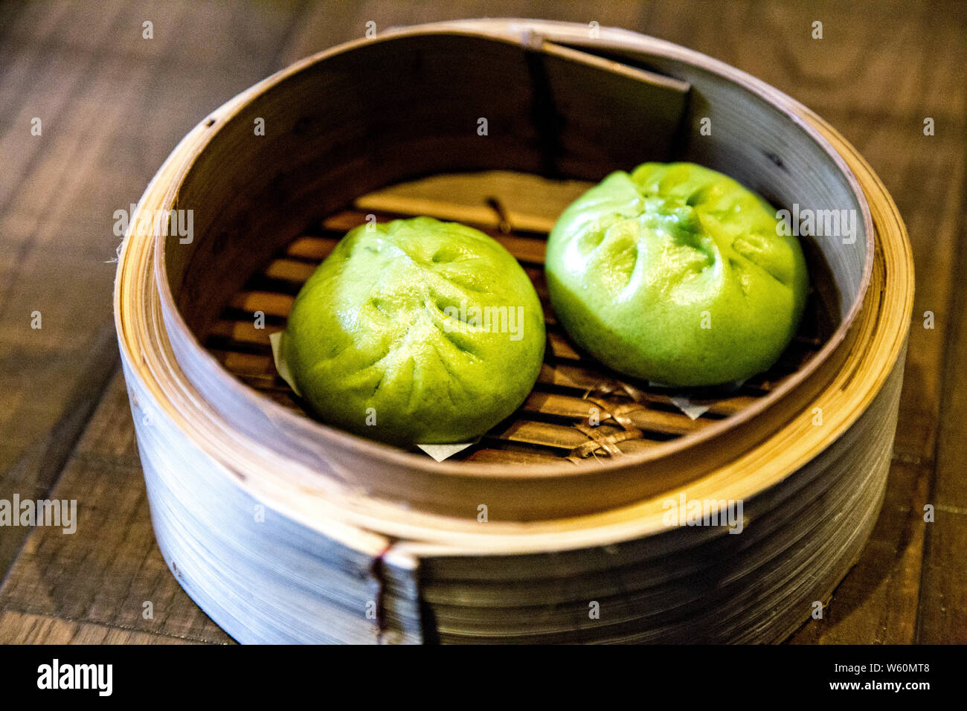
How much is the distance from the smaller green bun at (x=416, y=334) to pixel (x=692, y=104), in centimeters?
9.9 centimeters
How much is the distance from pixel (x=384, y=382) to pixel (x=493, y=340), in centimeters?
2.7 centimeters
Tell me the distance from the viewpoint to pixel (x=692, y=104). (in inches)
14.8 inches
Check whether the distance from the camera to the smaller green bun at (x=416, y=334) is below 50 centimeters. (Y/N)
Y
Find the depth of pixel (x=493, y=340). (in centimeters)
33.7 centimeters
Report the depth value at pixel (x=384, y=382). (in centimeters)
33.1 centimeters
